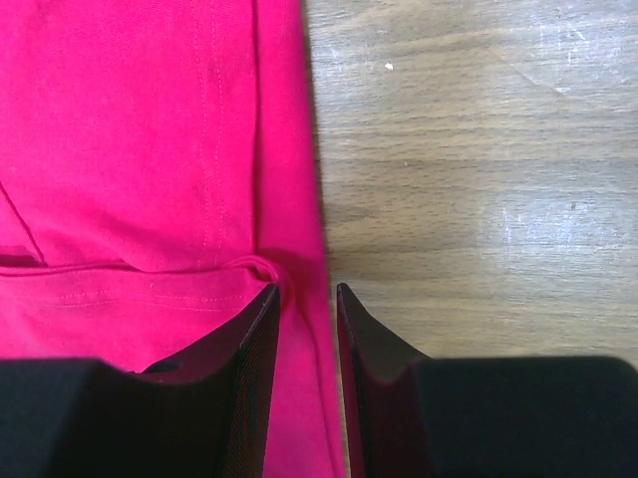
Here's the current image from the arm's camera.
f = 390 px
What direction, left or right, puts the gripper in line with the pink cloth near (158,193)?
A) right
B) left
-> B) left
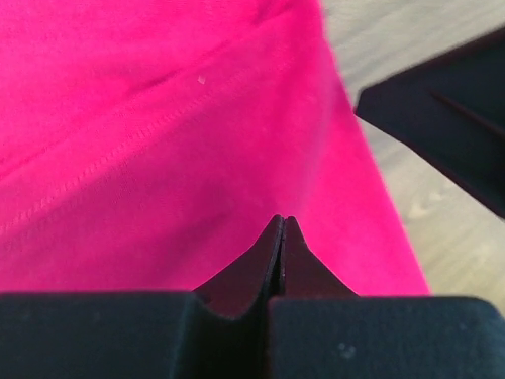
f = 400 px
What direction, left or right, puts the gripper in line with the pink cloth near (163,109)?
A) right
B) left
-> B) left
